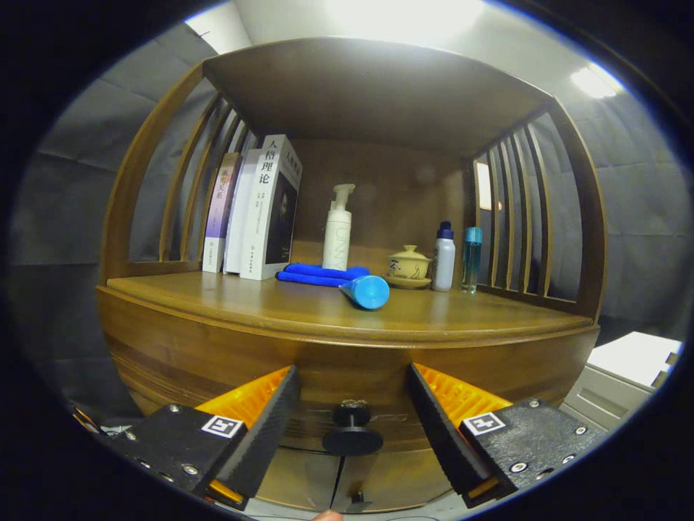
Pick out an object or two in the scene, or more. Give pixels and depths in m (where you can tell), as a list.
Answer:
- white pump bottle (337, 228): 0.391 m
- wooden cabinet (343, 347): 0.144 m
- dark round drawer knob (352, 433)
- folded blue cloth (318, 273): 0.349 m
- countertop (285, 304): 0.200 m
- saucer (409, 285): 0.379 m

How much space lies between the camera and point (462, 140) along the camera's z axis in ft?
1.312

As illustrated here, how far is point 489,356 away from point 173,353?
25.5 cm

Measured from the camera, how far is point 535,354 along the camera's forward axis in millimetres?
144

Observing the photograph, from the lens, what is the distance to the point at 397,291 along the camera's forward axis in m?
0.352

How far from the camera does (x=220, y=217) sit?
33.8 cm

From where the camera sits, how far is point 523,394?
0.464 ft

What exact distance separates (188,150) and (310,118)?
25.9 cm

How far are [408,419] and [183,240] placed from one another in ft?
1.220

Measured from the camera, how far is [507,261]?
344mm

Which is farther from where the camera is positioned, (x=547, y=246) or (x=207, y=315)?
(x=547, y=246)

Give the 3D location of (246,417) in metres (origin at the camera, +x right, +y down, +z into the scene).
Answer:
(-0.046, 0.081, 0.076)

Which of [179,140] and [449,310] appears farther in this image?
[179,140]

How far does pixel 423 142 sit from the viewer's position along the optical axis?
45.3 cm

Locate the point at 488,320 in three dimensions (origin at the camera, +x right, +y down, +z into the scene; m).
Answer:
(0.132, 0.063, 0.186)

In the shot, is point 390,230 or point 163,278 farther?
point 390,230

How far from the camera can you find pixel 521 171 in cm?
29.4

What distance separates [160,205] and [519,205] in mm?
1047
